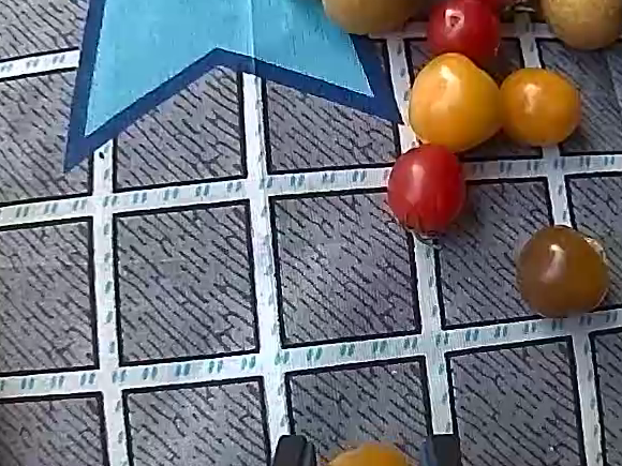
Q1. What width must the gripper clear to close on the red tomato at (x=424, y=189)? Report lengths in cm.
A1. about 1.9 cm

Q2. What's the depth to the red tomato at (x=424, y=189)? Report lengths in cm.
A2. about 15.4 cm

